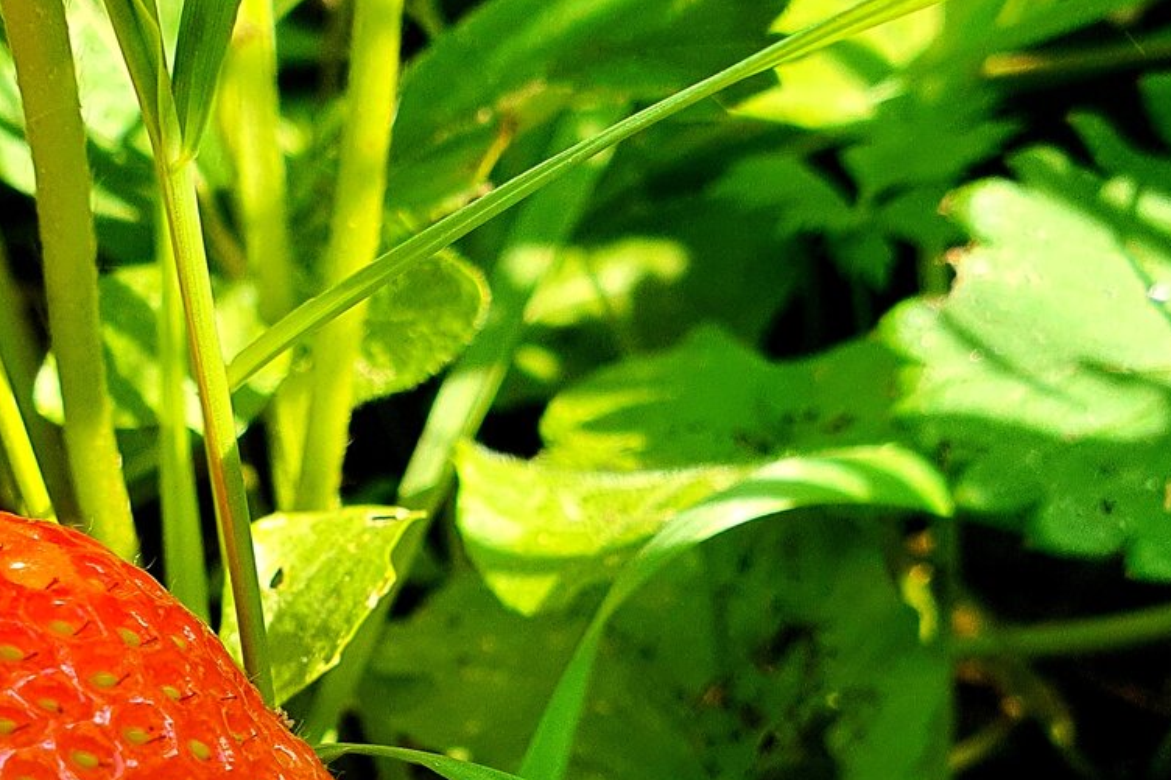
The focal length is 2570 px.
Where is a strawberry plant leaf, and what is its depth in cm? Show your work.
Pixel: (692, 695)
Endpoints: (372, 723), (939, 678)
Size in pixels = √((939 − 372)² + (723 − 678)²) = 569 px
True size ≈ 4.0 cm
Distance from the camera = focal length × true size / size in pixels = 2570 × 4.0 / 569 = 18.1 cm
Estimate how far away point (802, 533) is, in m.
0.18
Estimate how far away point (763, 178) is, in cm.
20.0
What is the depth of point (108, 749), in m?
0.14
